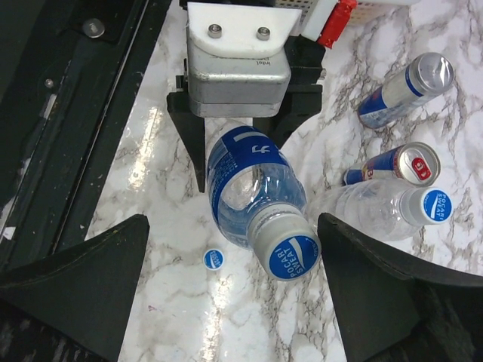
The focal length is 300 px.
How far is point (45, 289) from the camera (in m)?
0.072
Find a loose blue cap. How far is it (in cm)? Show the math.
Location: (213, 259)
Endpoints: (213, 249), (213, 270)
Apparent size = 270 - 249 = 21 px
True size: about 2.7 cm
Distance from the camera = focal length * true size / apparent size = 300 * 2.7 / 21 = 38.6 cm
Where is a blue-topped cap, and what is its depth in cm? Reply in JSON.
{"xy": [293, 257], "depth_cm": 13.4}
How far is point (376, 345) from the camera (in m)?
0.085
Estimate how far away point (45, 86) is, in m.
0.404
